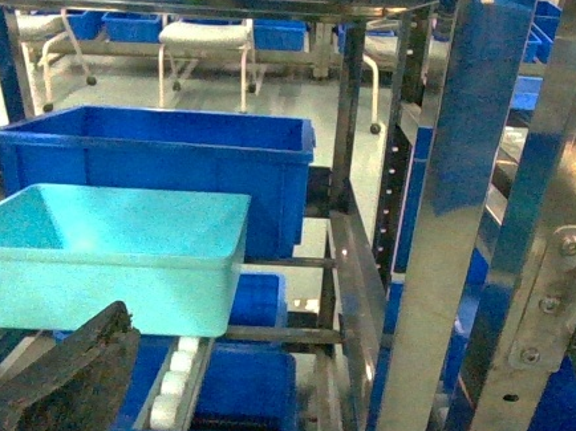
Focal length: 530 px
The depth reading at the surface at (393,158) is 1033 millimetres.
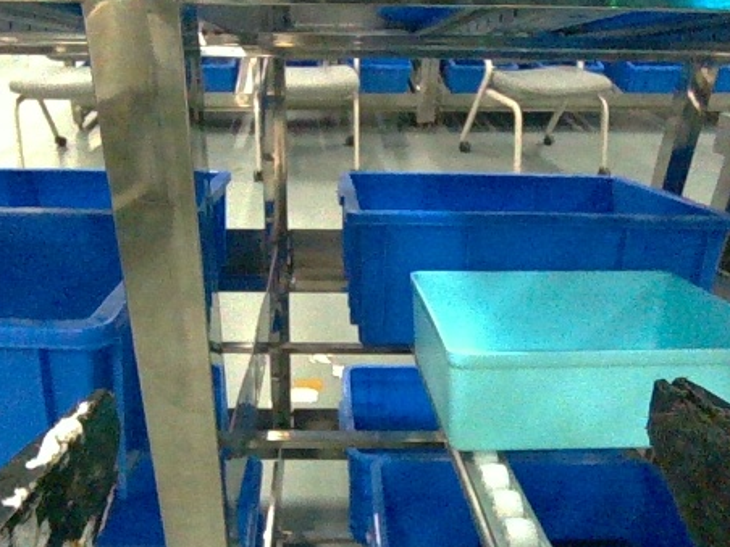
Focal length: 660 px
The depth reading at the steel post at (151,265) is 288 millimetres.
